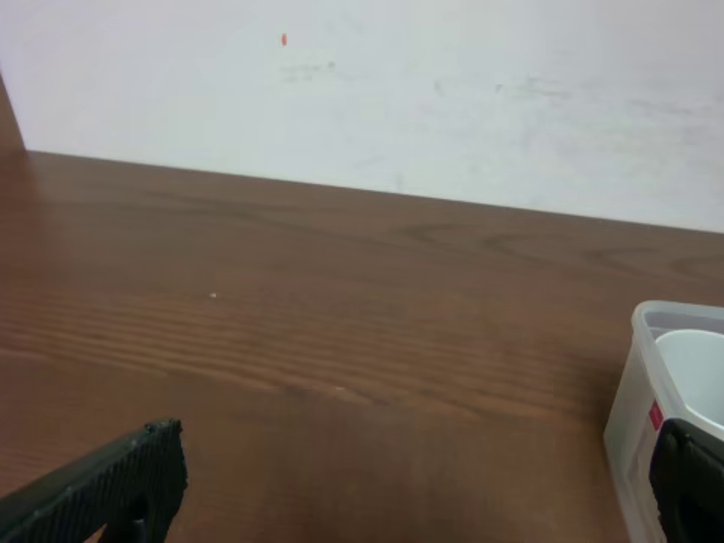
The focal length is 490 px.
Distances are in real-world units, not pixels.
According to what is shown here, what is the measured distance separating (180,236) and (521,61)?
1.286 feet

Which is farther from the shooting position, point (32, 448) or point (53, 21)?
point (53, 21)

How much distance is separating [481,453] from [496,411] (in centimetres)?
3.7

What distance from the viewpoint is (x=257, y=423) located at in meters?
0.309

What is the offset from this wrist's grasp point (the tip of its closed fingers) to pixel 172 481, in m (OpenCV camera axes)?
(-0.045, 0.006, 0.002)

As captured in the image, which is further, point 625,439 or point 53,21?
point 53,21

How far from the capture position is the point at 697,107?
1.597ft

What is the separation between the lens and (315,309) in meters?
0.409

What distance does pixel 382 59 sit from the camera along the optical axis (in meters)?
0.527

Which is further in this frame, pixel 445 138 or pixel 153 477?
pixel 445 138

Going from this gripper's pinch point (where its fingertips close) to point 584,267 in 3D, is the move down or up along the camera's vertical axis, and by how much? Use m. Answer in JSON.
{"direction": "up", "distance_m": 0.038}

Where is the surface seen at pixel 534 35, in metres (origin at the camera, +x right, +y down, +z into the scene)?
(0.177, -0.242, 0.484)

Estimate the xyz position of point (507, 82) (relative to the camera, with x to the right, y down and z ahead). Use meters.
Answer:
(0.157, -0.204, 0.513)

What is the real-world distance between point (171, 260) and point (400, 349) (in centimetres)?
23.4

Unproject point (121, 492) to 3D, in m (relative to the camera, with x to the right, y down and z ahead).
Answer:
(-0.038, 0.035, 0.081)

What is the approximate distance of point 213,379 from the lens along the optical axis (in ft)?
1.116

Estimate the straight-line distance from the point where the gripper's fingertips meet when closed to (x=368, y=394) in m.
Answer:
0.242

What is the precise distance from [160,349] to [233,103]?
0.339 metres

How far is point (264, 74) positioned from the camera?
0.563m

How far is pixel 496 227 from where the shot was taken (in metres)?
0.546

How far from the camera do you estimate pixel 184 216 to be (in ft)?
1.769

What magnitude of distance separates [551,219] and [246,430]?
0.425 m

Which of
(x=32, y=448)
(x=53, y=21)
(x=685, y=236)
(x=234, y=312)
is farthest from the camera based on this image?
(x=53, y=21)

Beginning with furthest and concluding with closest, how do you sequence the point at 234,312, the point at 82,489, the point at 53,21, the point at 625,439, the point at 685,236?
the point at 53,21 > the point at 685,236 > the point at 234,312 > the point at 625,439 > the point at 82,489

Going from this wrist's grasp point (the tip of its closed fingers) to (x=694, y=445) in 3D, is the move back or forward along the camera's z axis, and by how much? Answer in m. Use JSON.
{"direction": "back", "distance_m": 0.019}

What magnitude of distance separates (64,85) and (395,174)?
16.23 inches

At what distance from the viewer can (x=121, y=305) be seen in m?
0.406
